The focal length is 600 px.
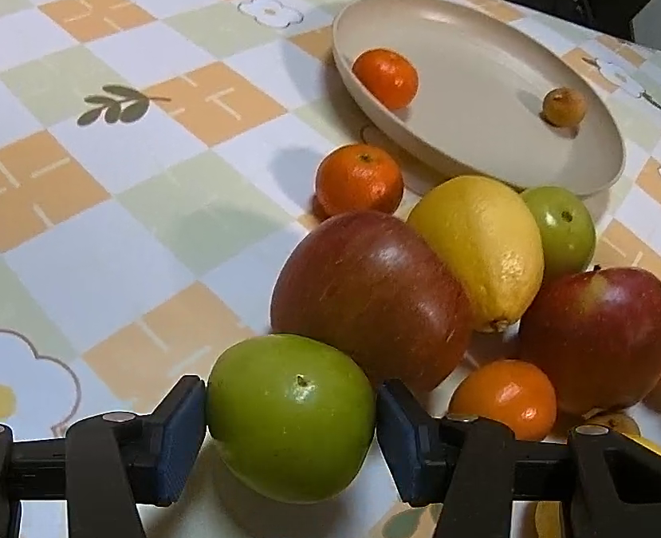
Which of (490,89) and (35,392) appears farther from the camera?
(490,89)

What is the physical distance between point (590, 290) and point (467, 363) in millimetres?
59

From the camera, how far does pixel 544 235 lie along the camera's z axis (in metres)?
0.249

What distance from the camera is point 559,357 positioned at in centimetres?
21.4

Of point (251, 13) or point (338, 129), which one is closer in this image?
point (338, 129)

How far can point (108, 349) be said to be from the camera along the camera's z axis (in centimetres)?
20.0

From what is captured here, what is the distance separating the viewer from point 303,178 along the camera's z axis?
0.918 ft

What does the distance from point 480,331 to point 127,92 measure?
20.6 cm

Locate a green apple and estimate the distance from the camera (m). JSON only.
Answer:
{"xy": [293, 417], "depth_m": 0.136}

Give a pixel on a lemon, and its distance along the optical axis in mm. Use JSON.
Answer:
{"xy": [480, 250], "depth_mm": 216}

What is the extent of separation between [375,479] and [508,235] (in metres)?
0.101

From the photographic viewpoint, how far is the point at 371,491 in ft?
0.641

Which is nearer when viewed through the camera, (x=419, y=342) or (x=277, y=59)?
(x=419, y=342)

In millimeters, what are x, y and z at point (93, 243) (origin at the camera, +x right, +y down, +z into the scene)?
(-94, -10, 224)

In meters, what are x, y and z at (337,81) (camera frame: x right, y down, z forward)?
(0.005, -0.109, 0.339)

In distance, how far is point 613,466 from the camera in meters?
0.088

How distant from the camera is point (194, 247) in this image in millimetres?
237

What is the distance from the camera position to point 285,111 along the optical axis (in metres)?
0.308
